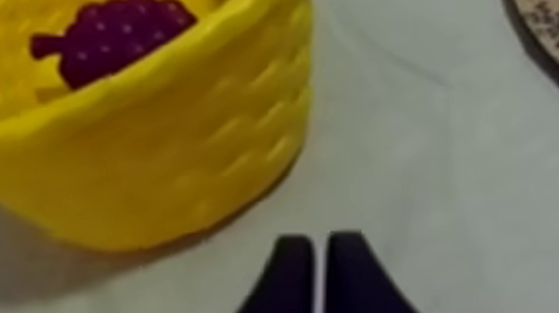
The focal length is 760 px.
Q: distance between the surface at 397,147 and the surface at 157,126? I get 0.123 m.
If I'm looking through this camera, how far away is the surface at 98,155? Depth: 0.286 m.
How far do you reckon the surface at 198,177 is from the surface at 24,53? roughly 0.199 m
